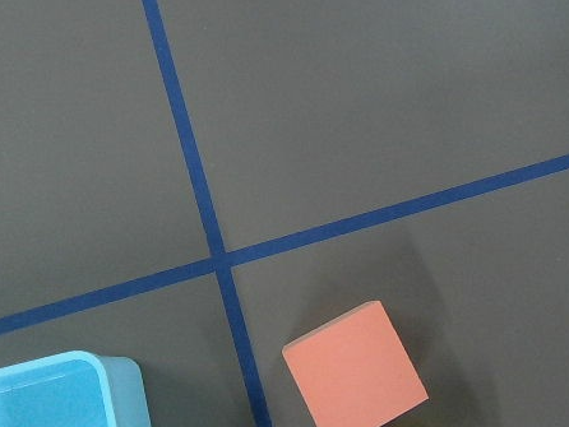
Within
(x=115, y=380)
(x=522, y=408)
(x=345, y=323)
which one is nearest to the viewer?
(x=115, y=380)

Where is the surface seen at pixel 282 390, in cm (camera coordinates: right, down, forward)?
(-0.1, 11.5, 38.5)

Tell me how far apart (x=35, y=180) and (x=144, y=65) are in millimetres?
107

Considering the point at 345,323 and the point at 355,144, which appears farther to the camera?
the point at 355,144

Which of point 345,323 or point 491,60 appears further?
point 491,60

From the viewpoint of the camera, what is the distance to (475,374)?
15.19 inches

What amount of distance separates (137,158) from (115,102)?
4.3 centimetres

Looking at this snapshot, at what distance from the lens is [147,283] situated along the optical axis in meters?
0.396

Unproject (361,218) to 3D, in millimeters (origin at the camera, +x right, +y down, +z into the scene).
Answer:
(53, 3, 402)

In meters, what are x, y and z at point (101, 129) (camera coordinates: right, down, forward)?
(-0.125, -0.058, 0.412)

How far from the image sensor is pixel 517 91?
41.5 centimetres

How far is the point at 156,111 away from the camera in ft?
1.357

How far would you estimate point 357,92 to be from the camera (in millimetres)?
415

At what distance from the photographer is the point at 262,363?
388 millimetres

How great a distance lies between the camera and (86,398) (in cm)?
38.4

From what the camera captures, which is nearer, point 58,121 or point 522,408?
point 522,408

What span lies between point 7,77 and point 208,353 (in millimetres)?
235

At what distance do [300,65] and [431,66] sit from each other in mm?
94

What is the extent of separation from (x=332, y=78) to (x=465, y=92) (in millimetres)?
95

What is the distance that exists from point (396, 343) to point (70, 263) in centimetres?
21.7

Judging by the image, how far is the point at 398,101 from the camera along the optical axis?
414mm

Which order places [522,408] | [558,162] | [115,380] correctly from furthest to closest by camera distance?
[558,162]
[522,408]
[115,380]

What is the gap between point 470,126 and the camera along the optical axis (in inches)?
16.19
